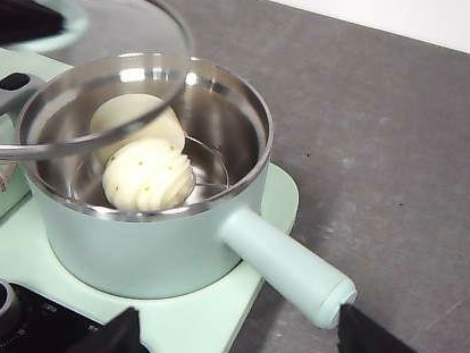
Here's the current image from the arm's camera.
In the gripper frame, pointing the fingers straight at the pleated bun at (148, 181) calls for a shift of 5.6cm to the left and 3.0cm down.
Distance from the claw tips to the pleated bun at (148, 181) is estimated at 20.3cm.
